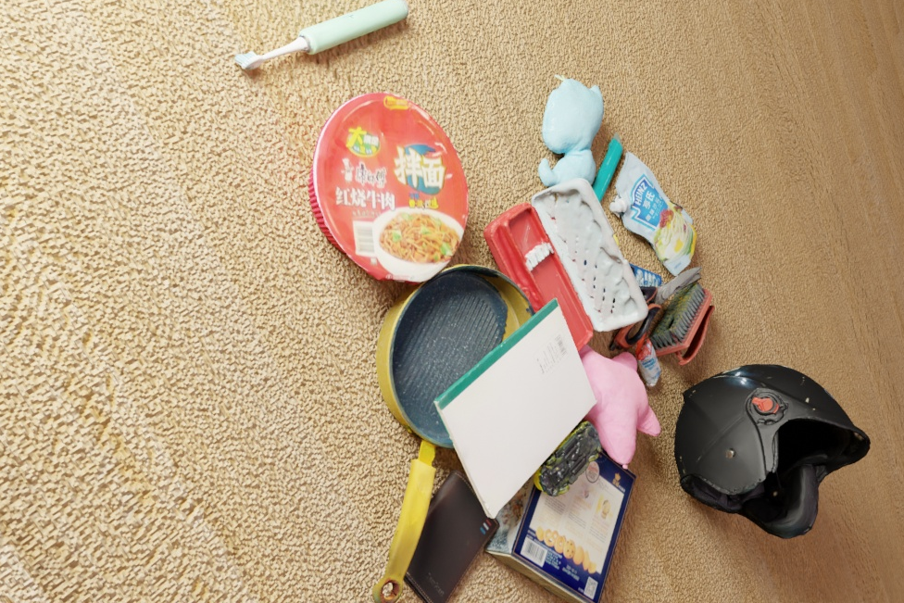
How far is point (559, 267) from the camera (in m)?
1.00
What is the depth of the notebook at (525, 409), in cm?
93.4
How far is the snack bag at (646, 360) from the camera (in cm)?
122.1
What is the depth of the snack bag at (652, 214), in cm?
128.3
